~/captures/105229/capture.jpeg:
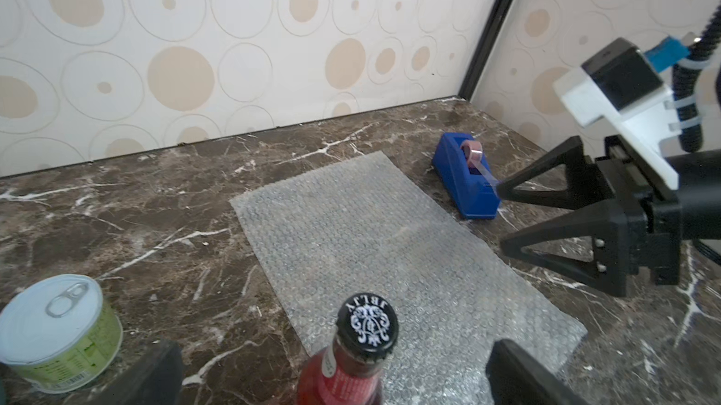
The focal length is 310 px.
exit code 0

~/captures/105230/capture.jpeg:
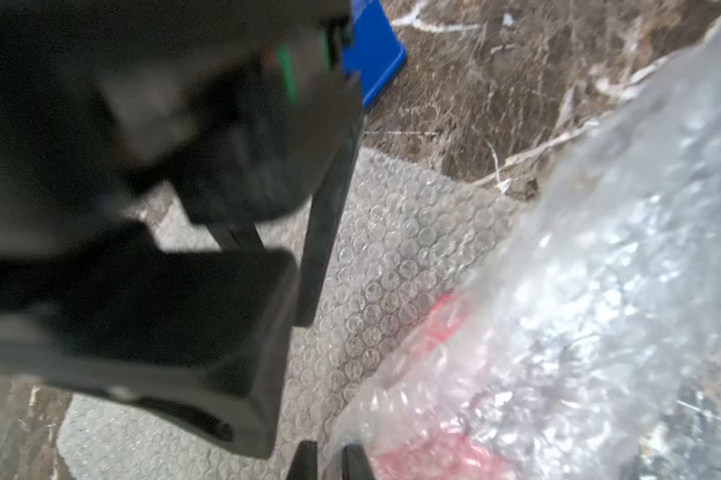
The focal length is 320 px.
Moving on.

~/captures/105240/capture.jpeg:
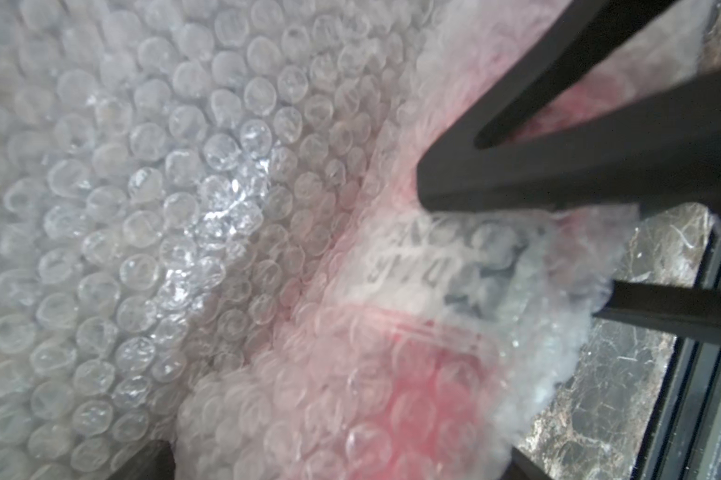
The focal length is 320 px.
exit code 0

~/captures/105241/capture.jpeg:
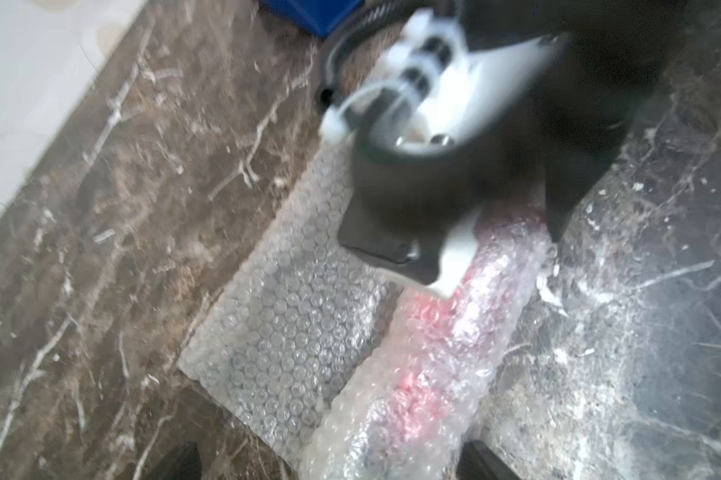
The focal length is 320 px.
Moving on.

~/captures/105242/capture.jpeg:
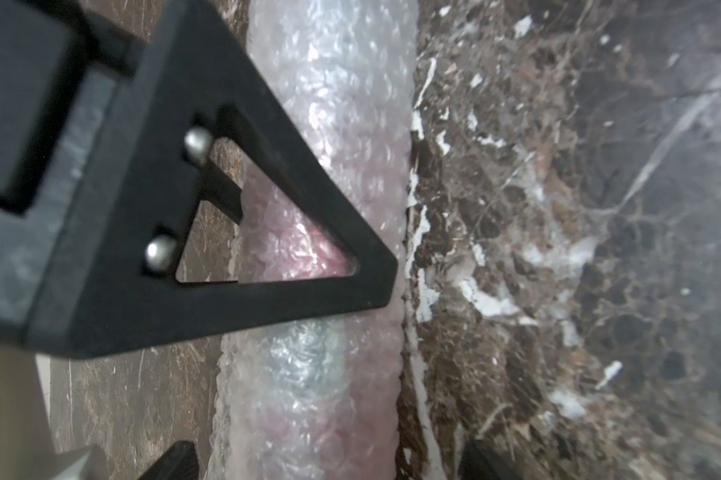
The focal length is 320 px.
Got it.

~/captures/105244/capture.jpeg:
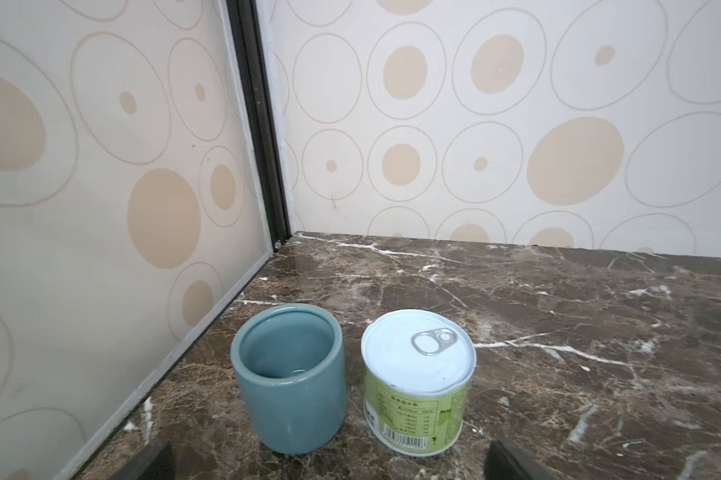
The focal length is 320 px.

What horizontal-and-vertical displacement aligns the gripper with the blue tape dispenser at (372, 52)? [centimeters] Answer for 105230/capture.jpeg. Right 2.5 cm and up 11.5 cm
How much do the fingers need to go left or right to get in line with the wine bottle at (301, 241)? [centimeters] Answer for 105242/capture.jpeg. Left 0.8 cm
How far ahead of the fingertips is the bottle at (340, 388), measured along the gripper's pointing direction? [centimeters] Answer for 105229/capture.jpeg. 3.1 cm
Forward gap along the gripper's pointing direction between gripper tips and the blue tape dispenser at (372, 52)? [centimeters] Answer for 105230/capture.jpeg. 15.1 cm
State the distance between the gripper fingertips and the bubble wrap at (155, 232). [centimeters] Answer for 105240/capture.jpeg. 8.1 cm
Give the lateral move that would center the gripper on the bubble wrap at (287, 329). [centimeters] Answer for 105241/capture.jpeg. Left 3.1 cm
